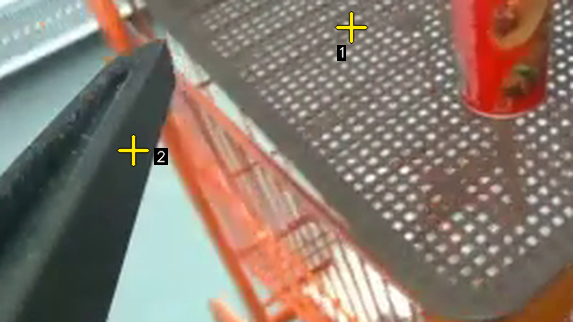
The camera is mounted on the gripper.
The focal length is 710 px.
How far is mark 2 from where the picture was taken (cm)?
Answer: 11.7 centimetres.
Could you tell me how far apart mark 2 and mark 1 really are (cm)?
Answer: 48.7 centimetres.
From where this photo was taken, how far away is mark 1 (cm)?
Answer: 58.5 centimetres.
